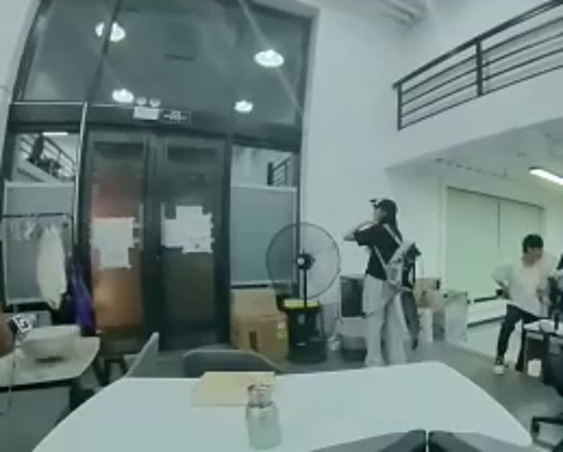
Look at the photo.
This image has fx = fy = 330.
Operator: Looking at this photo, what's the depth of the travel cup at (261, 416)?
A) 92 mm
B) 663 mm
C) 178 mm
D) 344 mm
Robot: B
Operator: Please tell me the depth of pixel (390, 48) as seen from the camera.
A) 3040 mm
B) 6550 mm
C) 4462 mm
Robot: C
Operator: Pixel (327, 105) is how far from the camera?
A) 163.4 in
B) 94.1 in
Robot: A
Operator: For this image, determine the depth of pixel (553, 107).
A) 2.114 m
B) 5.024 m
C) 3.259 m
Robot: A
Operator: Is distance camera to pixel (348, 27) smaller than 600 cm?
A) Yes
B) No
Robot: A
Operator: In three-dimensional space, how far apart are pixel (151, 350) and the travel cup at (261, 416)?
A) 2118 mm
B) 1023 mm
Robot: B
